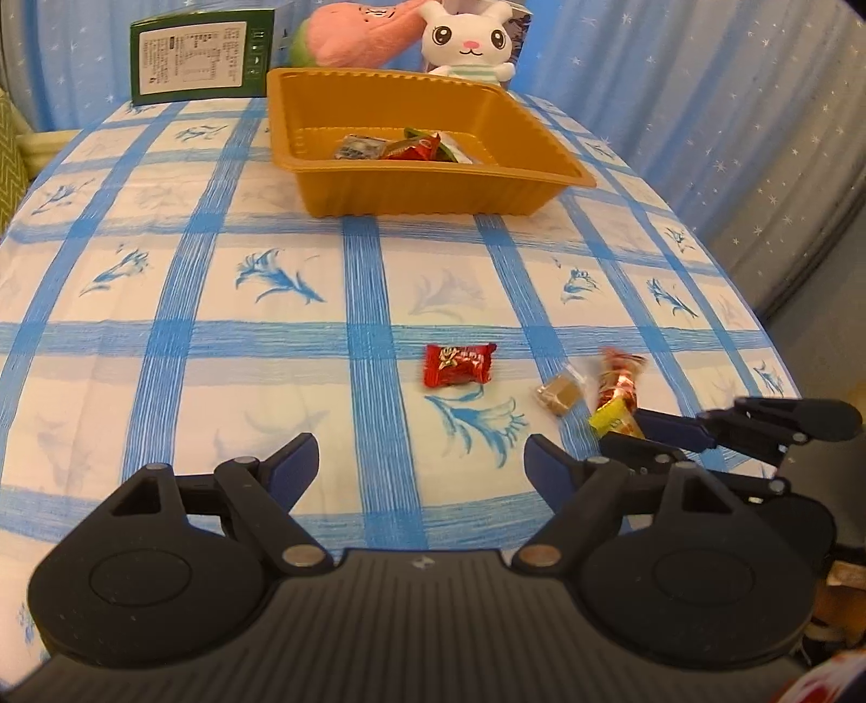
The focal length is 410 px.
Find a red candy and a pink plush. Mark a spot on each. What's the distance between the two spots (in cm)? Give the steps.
Red candy: at (459, 365), depth ≈ 21.8 cm
Pink plush: at (356, 32), depth ≈ 43.2 cm
Gap across the image ≈ 45.5 cm
Depth gap = 43.2 - 21.8 = 21.4 cm
Total distance = sqrt(gap across the image^2 + depth gap^2) = sqrt(45.5^2 + 21.4^2) = 50.3 cm
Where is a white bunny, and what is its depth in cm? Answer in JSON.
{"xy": [467, 40], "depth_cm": 41.2}
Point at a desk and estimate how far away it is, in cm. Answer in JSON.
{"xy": [179, 336], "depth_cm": 20.3}
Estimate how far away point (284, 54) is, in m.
0.465
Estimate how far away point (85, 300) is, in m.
0.197
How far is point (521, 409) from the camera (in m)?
0.227
